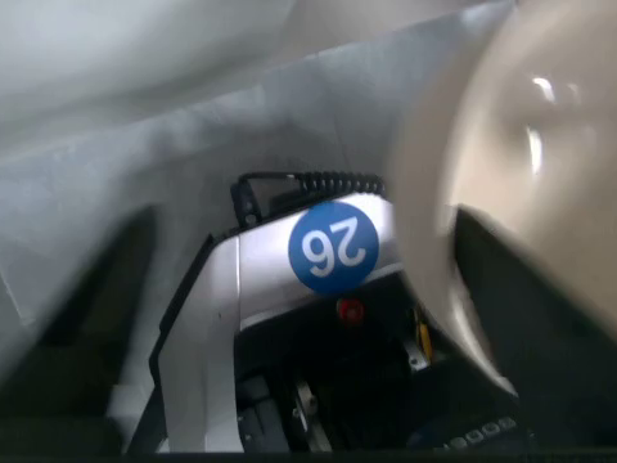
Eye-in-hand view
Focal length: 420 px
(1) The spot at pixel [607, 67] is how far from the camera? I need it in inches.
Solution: 6.4in.
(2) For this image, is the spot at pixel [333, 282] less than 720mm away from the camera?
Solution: Yes.
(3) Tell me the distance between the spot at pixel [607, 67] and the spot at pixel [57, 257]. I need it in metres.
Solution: 0.631m.
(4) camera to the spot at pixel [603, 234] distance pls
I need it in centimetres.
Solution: 18.2cm.
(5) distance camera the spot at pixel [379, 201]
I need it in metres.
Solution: 0.443m.
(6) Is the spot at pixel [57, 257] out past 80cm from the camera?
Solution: No.
